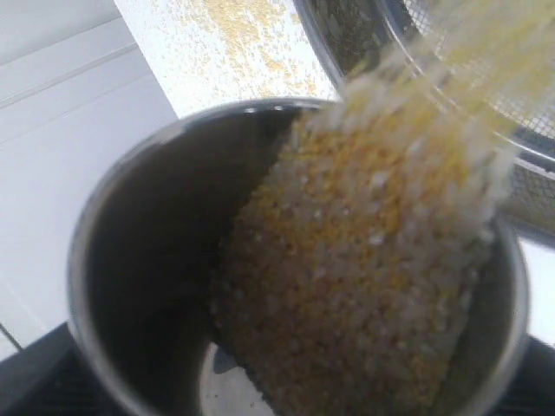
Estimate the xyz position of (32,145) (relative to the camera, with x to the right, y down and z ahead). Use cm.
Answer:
(-46.2, -8.3, 81.5)

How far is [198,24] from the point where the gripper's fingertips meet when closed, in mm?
305

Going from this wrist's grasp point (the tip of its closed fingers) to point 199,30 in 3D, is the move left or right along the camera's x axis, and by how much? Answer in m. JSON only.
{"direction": "left", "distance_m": 0.068}

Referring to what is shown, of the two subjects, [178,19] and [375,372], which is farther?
[178,19]

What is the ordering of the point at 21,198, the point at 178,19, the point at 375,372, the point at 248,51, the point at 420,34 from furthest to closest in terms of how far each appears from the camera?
the point at 21,198 > the point at 178,19 > the point at 248,51 > the point at 420,34 > the point at 375,372

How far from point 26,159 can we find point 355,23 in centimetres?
80.4

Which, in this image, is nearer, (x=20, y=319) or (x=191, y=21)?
(x=191, y=21)

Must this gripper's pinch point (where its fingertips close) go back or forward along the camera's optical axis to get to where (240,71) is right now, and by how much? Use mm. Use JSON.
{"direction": "forward", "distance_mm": 232}

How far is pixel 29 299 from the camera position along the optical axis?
2.748ft

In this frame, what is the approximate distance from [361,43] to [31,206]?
32.22 inches

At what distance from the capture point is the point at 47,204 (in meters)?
0.838

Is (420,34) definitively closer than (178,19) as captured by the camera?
Yes

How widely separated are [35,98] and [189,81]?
517mm

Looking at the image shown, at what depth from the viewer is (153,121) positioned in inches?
36.58

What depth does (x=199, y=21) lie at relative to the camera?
1.174ft

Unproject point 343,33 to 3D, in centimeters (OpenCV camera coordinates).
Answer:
(2.9, -6.7, 18.4)

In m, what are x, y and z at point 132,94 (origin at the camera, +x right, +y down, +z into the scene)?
(-0.304, -0.198, 0.900)

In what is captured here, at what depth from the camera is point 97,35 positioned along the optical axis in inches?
33.59

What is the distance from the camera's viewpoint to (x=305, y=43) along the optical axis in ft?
0.883

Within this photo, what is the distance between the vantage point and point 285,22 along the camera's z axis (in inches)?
10.77

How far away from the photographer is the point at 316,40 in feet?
0.579

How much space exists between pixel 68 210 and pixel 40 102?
212 millimetres

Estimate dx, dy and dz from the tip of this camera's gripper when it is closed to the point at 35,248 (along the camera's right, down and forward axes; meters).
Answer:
(-0.470, 0.083, 0.715)

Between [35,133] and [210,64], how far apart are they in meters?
0.583

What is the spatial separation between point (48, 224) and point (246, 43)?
695 mm

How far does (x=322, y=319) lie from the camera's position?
0.261 ft

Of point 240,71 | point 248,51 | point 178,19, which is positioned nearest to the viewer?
point 248,51
